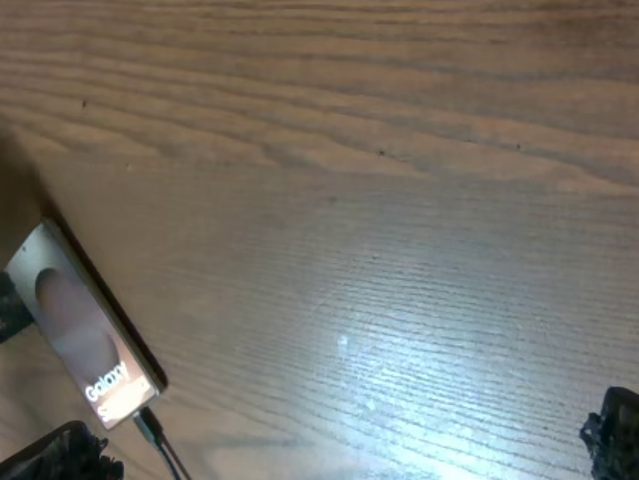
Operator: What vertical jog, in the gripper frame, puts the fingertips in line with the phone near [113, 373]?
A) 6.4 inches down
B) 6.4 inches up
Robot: A
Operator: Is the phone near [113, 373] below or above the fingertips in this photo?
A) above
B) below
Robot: A
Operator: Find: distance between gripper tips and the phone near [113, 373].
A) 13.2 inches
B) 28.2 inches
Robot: A
